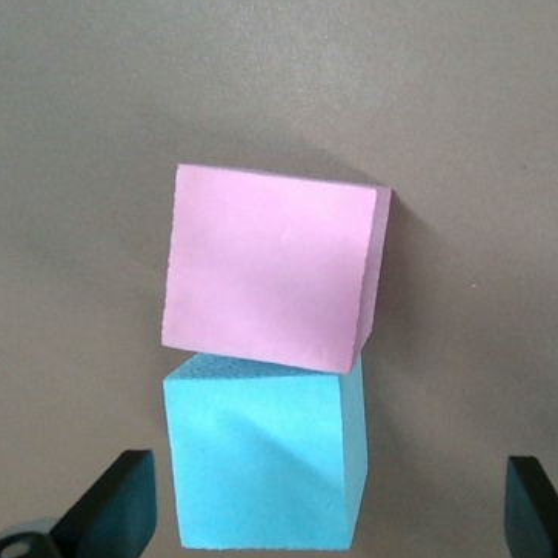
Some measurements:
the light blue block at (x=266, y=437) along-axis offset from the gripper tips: 3.1 centimeters.
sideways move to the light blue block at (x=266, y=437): Left 2.3 centimeters.
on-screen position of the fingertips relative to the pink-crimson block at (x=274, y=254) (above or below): Below.
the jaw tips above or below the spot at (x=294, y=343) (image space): Below.
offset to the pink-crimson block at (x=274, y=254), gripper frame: Left 1.9 centimeters; up 6.2 centimeters; forward 2.8 centimeters.
